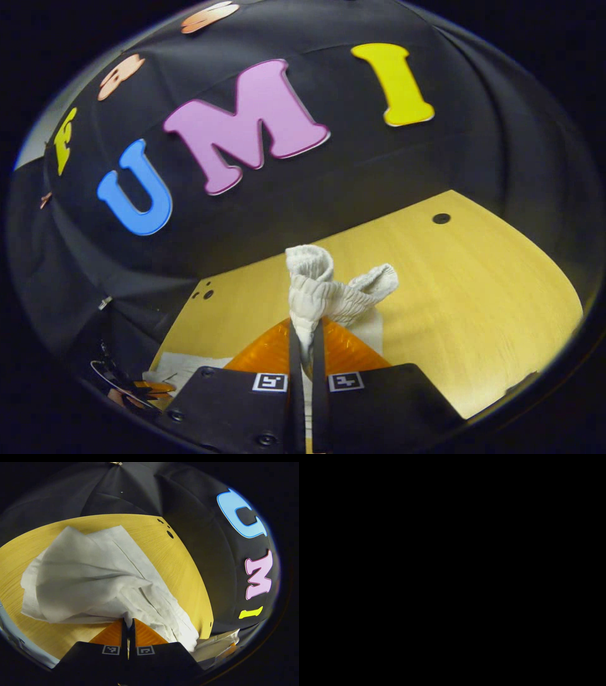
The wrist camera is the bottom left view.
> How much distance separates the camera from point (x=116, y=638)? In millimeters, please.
Looks like 70 mm.
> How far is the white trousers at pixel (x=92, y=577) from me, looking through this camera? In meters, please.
Its depth is about 0.129 m.
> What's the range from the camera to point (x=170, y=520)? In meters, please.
0.478 m.
